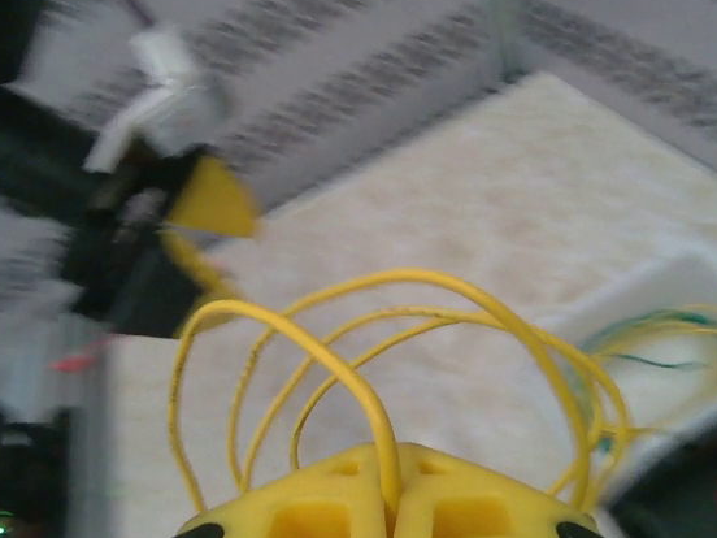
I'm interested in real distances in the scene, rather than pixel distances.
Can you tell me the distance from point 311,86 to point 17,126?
1.630ft

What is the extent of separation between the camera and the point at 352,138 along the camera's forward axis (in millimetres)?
789

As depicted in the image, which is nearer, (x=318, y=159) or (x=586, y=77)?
(x=586, y=77)

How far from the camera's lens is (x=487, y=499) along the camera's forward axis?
6.9cm

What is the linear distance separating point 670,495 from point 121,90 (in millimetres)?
699

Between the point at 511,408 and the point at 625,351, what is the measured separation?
0.353 ft

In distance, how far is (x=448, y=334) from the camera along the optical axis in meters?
0.51

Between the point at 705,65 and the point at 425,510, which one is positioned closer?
the point at 425,510

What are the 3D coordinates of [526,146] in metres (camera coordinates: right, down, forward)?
(0.214, -0.156, 0.643)

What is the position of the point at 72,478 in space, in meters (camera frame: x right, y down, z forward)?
(-0.309, 0.227, 0.557)

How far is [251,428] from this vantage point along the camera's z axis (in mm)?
524

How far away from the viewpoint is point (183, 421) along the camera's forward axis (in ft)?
1.84

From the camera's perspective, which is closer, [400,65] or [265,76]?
[265,76]

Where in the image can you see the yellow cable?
[364,399]

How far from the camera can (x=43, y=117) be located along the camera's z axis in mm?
279

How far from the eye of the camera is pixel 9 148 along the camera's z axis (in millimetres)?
263

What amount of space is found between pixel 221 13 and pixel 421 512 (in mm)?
674

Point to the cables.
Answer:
(407,276)

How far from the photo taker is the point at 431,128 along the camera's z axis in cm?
81.4
